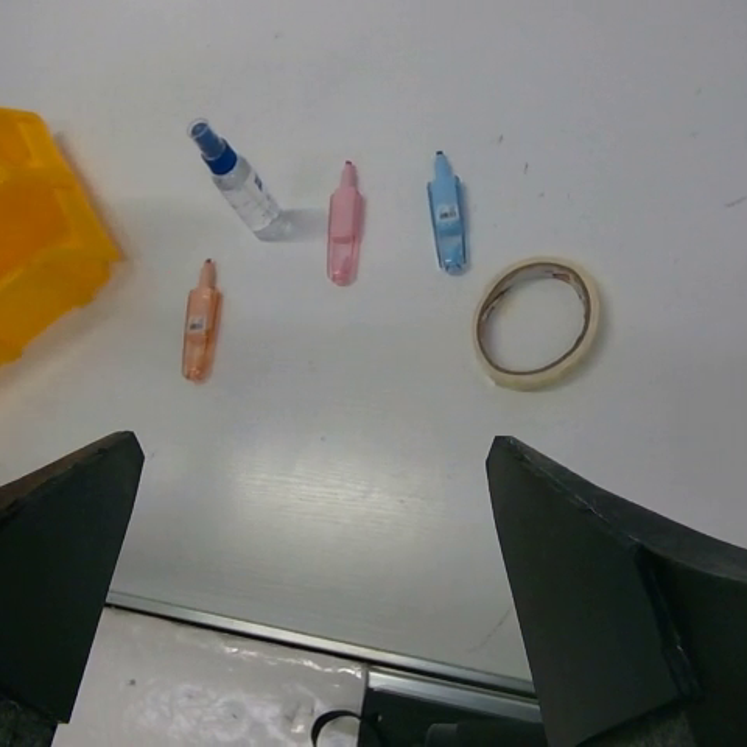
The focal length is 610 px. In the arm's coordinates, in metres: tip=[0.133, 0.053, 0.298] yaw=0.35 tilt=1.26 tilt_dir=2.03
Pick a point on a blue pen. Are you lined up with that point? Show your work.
Blue pen: at (447, 187)
Going straight down, the gripper lands at: (466, 546)
Offset right in the picture ≈ 0.007 m (measured in the arm's xy plane; from this camera angle, the point appears left of the landing spot)
Offset up in the picture ≈ 0.273 m
Picture right, in the arm's axes = (cos(yaw), sin(yaw)) = (cos(0.35), sin(0.35)) = (0.939, 0.343)
Picture up, in the arm's axes = (-sin(yaw), cos(yaw)) = (-0.343, 0.939)
Move = offset right × picture right + offset up × picture up = 0.007 × (0.939, 0.343) + 0.273 × (-0.343, 0.939) = (-0.087, 0.259) m
New position = tip + move = (0.133, 0.053) + (-0.087, 0.259) = (0.046, 0.312) m
Distance to move = √((-0.087)² + 0.259²) = 0.273 m
Lined up (within 0.02 m)? 0.273 ≥ 0.02, so no
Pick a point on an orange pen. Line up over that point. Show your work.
Orange pen: at (204, 296)
Going straight down, the gripper lands at: (466, 546)
Offset right in the picture ≈ -0.204 m
Offset up in the picture ≈ 0.211 m
Picture right, in the arm's axes = (cos(yaw), sin(yaw)) = (cos(0.35), sin(0.35)) = (0.939, 0.343)
Picture up, in the arm's axes = (-sin(yaw), cos(yaw)) = (-0.343, 0.939)
Move = offset right × picture right + offset up × picture up = -0.204 × (0.939, 0.343) + 0.211 × (-0.343, 0.939) = (-0.264, 0.128) m
New position = tip + move = (0.133, 0.053) + (-0.264, 0.128) = (-0.131, 0.181) m
Distance to move = √((-0.264)² + 0.128²) = 0.293 m
Lined up to begin with (within 0.02 m)? 0.293 ≥ 0.02, so no
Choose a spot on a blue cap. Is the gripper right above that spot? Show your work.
Blue cap: at (218, 154)
Going straight down, the gripper lands at: (466, 546)
Offset right in the picture ≈ -0.143 m
Offset up in the picture ≈ 0.269 m
Picture right, in the arm's axes = (cos(yaw), sin(yaw)) = (cos(0.35), sin(0.35)) = (0.939, 0.343)
Picture up, in the arm's axes = (-sin(yaw), cos(yaw)) = (-0.343, 0.939)
Move = offset right × picture right + offset up × picture up = -0.143 × (0.939, 0.343) + 0.269 × (-0.343, 0.939) = (-0.227, 0.204) m
New position = tip + move = (0.133, 0.053) + (-0.227, 0.204) = (-0.094, 0.257) m
Distance to move = √((-0.227)² + 0.204²) = 0.305 m
Lined up (within 0.02 m)? 0.305 ≥ 0.02, so no
